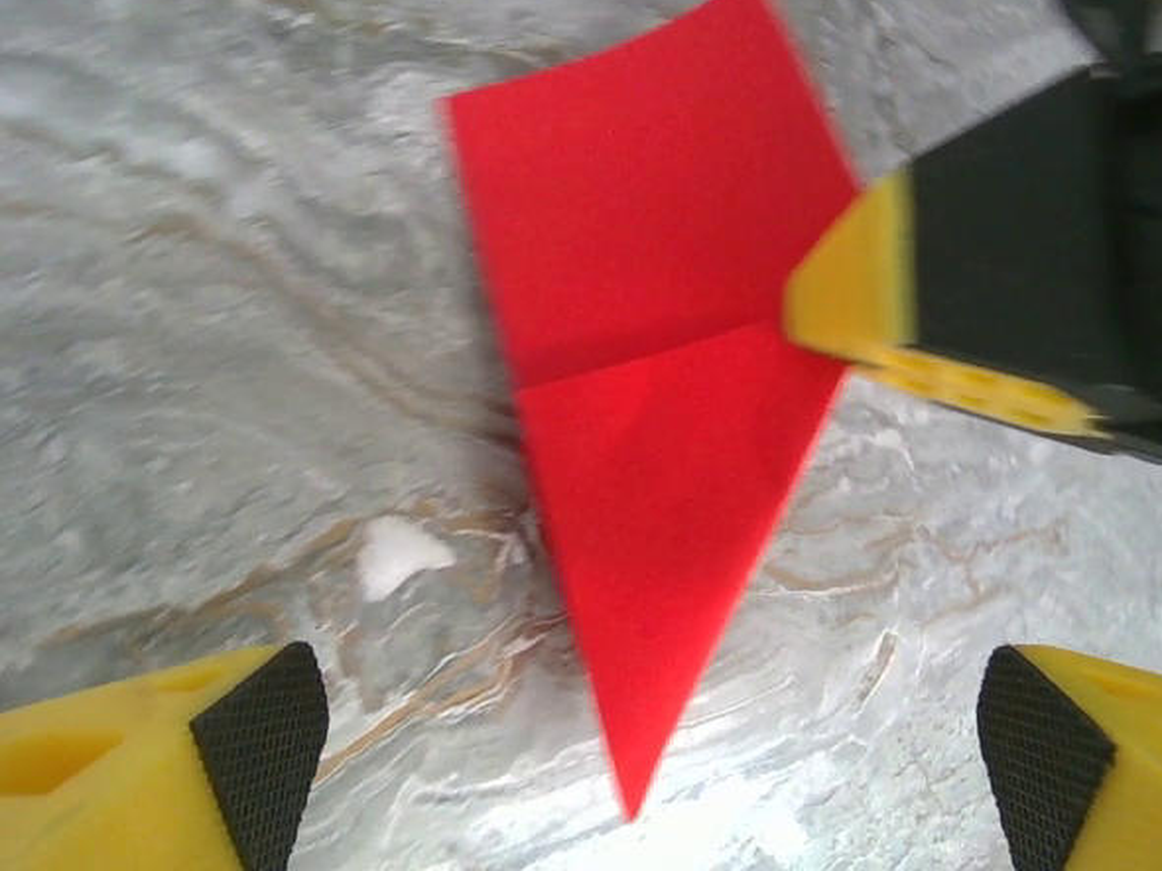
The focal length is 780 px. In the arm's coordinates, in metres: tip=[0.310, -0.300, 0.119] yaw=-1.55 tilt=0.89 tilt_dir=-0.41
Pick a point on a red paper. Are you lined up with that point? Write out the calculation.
Red paper: at (654, 180)
Spot straight below the gripper: (450, 679)
Error right in the picture ≈ 0.036 m
Error up in the picture ≈ 0.125 m
Picture right, in the arm's axes = (cos(yaw), sin(yaw)) = (cos(-1.55), sin(-1.55)) = (0.021, -1.000)
Picture up, in the arm's axes = (-sin(yaw), cos(yaw)) = (1.000, 0.021)
Move = error right × picture right + error up × picture up = 0.036 × (0.021, -1.000) + 0.125 × (1.000, 0.021) = (0.126, -0.033) m
Goal = tip + move = (0.310, -0.300) + (0.126, -0.033) = (0.436, -0.333) m
Distance to move = √(0.126² + (-0.033)²) = 0.130 m
Lined up (within 0.02 m)? 0.130 ≥ 0.02, so no
